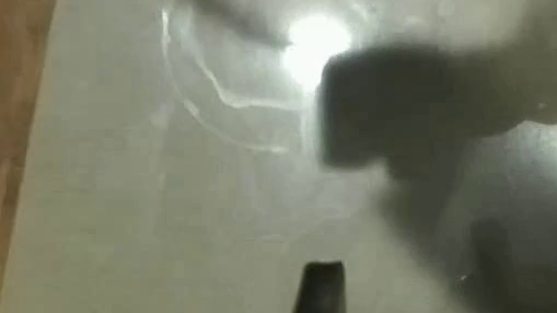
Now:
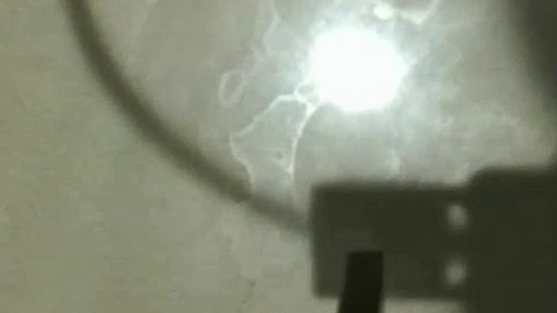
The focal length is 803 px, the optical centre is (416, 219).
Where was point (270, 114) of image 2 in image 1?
[258, 248]
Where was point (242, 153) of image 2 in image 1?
[240, 277]
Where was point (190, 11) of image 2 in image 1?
[193, 183]
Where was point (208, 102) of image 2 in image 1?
[212, 244]
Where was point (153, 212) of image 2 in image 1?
out of view
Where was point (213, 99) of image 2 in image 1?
[215, 241]
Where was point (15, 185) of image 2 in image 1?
out of view
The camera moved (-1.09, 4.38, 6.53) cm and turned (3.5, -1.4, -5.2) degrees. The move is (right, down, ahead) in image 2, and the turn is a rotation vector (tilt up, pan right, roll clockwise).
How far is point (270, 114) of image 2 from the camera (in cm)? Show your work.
In image 1: (258, 248)
Lens distortion: small
With the camera's turn undone = (258, 248) rotated by (-3.5, 1.4, 5.2) degrees = (274, 283)
Parallax in y = 283 - 114 = 169 px
Pixels from centre = 283 - 219 = 64 px
Depth = (focal length * move down - pixels from centre * move ahead) / parallax = (803 * 4.38 - 64 * 6.53) / 169 = (3517.14 - 417.92) / 169 = 3099.22 / 169 = 18.3 cm
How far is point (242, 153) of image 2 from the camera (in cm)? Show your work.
In image 1: (240, 277)
Lens distortion: small
With the camera's turn undone = (240, 277) rotated by (-3.5, 1.4, 5.2) degrees = (253, 311)
Parallax in y = 311 - 153 = 158 px
Pixels from centre = 311 - 219 = 92 px
Depth = (focal length * move down - pixels from centre * move ahead) / parallax = (803 * 4.38 - 92 * 6.53) / 158 = (3517.14 - 600.76) / 158 = 2916.38 / 158 = 18.5 cm
